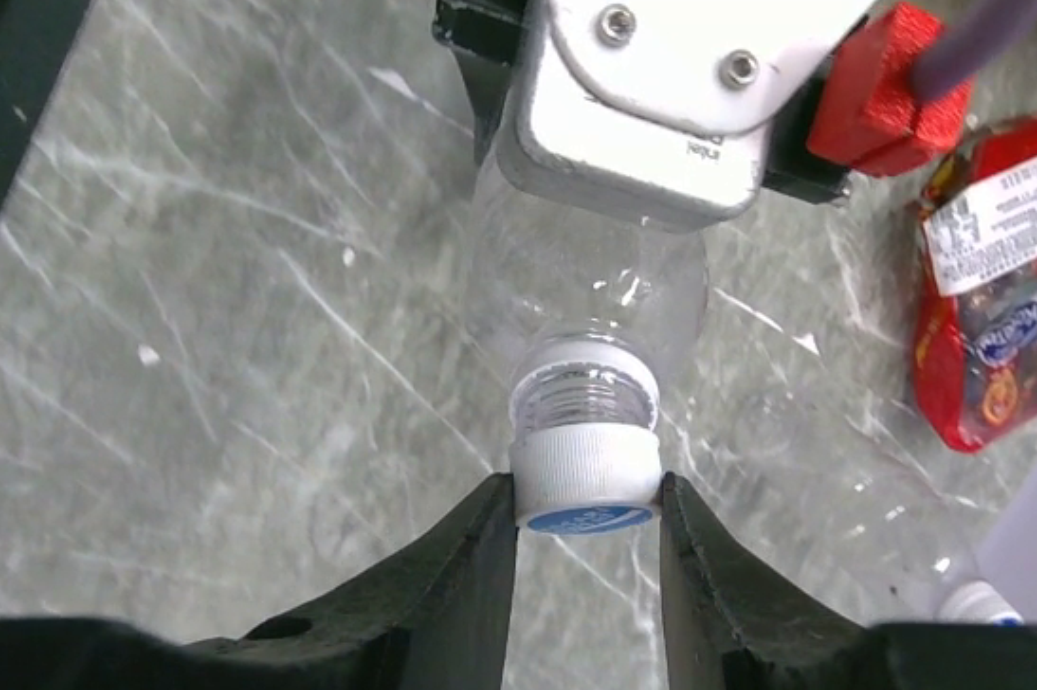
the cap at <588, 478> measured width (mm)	27
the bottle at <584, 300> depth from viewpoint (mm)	152
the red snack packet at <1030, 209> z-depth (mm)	450
